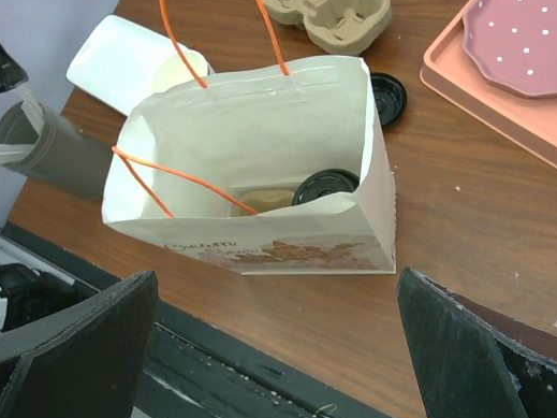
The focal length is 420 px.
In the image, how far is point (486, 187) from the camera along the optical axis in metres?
0.514

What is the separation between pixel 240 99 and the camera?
37.8 centimetres

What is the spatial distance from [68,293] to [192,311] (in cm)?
20.2

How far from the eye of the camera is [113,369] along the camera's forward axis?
0.357 feet

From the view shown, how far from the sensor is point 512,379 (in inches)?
2.95

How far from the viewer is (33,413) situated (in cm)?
7.4

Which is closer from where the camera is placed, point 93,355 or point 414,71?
point 93,355

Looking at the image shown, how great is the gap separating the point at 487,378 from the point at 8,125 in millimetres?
732

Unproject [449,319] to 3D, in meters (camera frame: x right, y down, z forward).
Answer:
(0.042, 0.027, 0.103)

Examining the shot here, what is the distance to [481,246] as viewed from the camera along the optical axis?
1.624 feet

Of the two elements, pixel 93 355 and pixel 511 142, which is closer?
pixel 93 355

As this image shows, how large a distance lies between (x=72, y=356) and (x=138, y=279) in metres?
0.044

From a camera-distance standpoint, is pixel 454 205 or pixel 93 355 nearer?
pixel 93 355

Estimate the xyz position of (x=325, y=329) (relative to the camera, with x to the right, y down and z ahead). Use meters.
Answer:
(0.059, 0.152, 0.528)

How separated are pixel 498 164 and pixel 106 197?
44.8 centimetres

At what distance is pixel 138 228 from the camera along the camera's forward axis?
13.99 inches

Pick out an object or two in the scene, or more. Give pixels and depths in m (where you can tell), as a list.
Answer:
- white paper bag [251, 123]: 0.412 m
- takeout coffee [324, 187]
- loose black lid [389, 97]: 0.586 m

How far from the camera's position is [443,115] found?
22.03 inches
